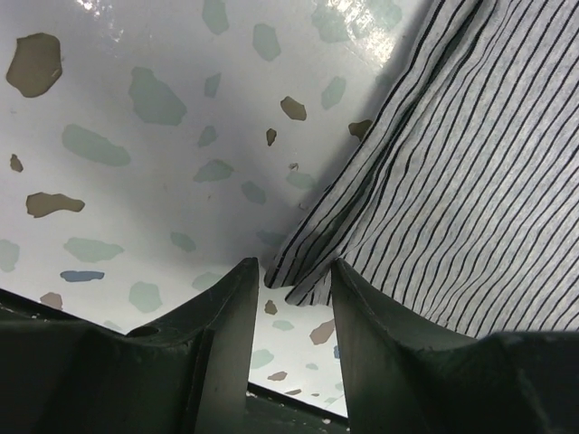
Operator: how far r the fingers from the striped cloth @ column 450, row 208
a. 2.8 inches
b. 1.4 inches
c. 0.8 inches
Robot: a. 2.8 inches
